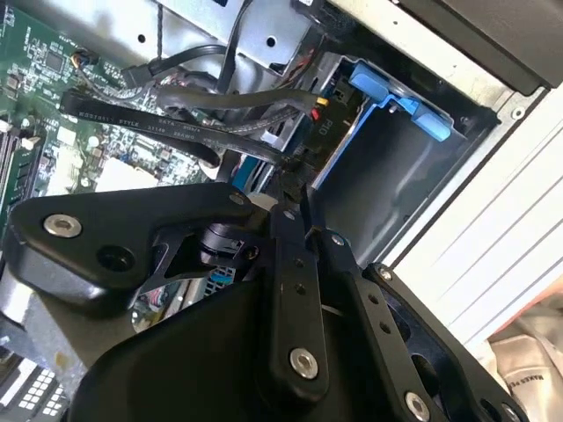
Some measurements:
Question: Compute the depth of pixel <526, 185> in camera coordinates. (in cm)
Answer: Estimated at 33 cm.

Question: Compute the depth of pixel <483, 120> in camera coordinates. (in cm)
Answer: Estimated at 14 cm.

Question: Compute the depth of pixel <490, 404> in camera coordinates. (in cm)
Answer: Estimated at 8 cm.

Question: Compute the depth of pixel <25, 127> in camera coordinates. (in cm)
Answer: Estimated at 28 cm.

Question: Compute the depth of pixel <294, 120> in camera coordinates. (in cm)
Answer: Estimated at 18 cm.

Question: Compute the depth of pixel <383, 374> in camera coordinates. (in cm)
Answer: Estimated at 7 cm.

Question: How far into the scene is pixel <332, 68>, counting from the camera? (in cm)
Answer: 14 cm or so.

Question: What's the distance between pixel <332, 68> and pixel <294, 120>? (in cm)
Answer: 4 cm

